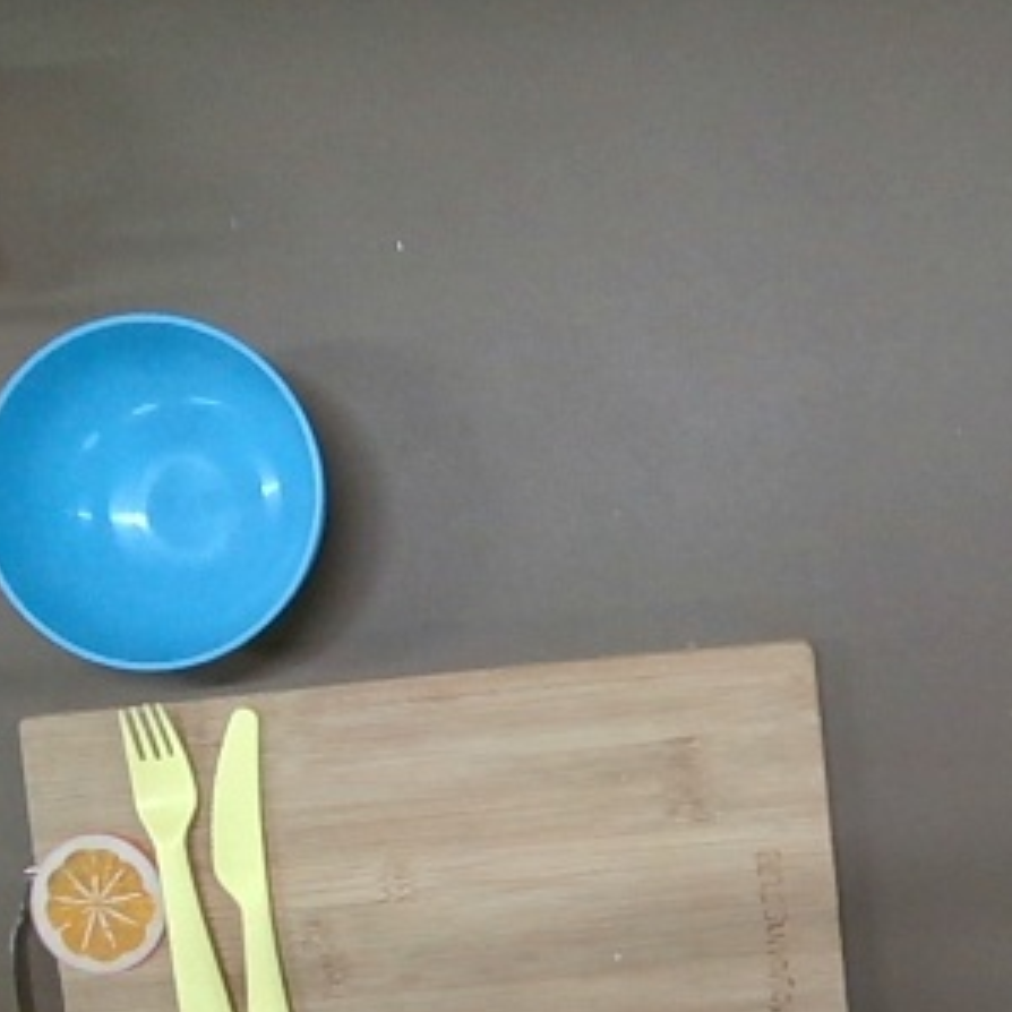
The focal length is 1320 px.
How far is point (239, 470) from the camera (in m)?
0.53
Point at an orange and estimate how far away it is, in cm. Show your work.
Location: (93, 891)
Endpoints: (96, 837), (96, 972)
Size in pixels = 972 − 837 = 135 px
Real size ≈ 5.6 cm
Depth = focal length × real size / size in pixels = 1320 × 5.6 / 135 = 54.8 cm
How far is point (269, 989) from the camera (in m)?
0.54
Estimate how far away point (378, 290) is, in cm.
54.4
